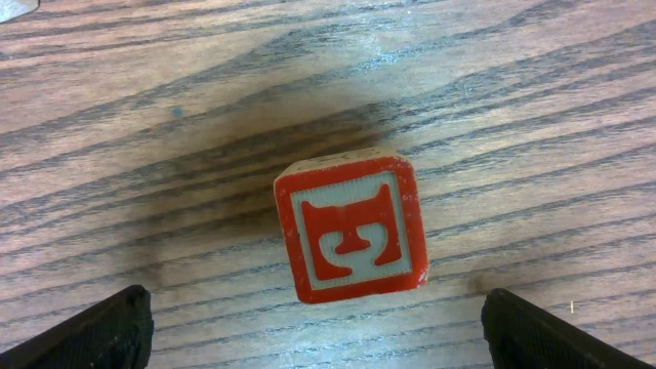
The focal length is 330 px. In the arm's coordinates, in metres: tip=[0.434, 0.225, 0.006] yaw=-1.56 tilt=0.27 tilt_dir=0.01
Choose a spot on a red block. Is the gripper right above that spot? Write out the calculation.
Red block: pixel (352, 228)
Going straight down, the gripper lands at: (324, 286)
Error right in the picture ≈ 0.006 m
Error up in the picture ≈ 0.029 m
Picture right, in the arm's axes = (cos(yaw), sin(yaw)) = (cos(-1.56), sin(-1.56)) = (0.011, -1.000)
Picture up, in the arm's axes = (-sin(yaw), cos(yaw)) = (1.000, 0.011)
Move = error right × picture right + error up × picture up = 0.006 × (0.011, -1.000) + 0.029 × (1.000, 0.011) = (0.029, -0.006) m
New position = tip + move = (0.434, 0.225) + (0.029, -0.006) = (0.463, 0.219) m
Length of the move = √(0.029² + (-0.006)²) = 0.030 m
Lined up (within 0.02 m)? 0.030 ≥ 0.02, so no
